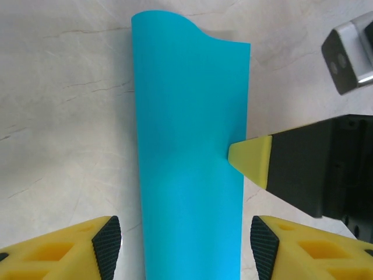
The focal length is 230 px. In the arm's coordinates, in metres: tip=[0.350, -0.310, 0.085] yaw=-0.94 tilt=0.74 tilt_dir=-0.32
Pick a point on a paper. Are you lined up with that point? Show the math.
Paper: pixel (189, 175)
Where the gripper would land if lowered vertically: (124, 193)
Error right in the picture: about 0.041 m
Error up in the picture: about 0.009 m
Picture right, in the arm's axes = (cos(yaw), sin(yaw)) = (cos(-0.94), sin(-0.94)) = (0.590, -0.808)
Picture up, in the arm's axes = (-sin(yaw), cos(yaw)) = (0.808, 0.590)
Move = error right * picture right + error up * picture up = 0.041 * (0.590, -0.808) + 0.009 * (0.808, 0.590) = (0.031, -0.028) m
Target = tip + move = (0.350, -0.310) + (0.031, -0.028) = (0.381, -0.338) m
Distance to move = sqrt(0.031^2 + (-0.028)^2) = 0.042 m
Lined up (within 0.02 m)? 0.042 >= 0.02, so no
